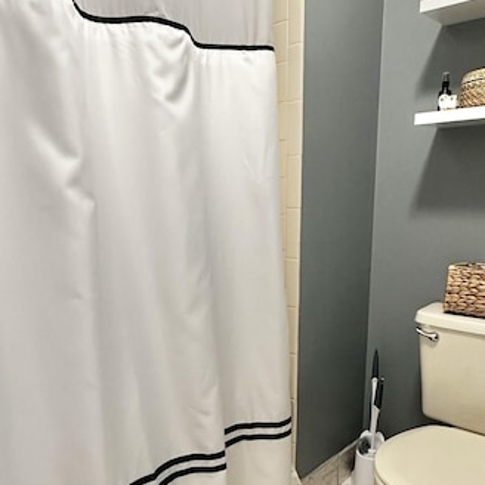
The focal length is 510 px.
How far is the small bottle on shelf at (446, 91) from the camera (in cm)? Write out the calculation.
Endpoints: (447, 72), (447, 110)
Real size ≈ 11.3 cm
Size in the image = 110 - 72 = 38 px
Depth = focal length * real size / size in the image = 510 * 11.3 / 38 = 151.7 cm
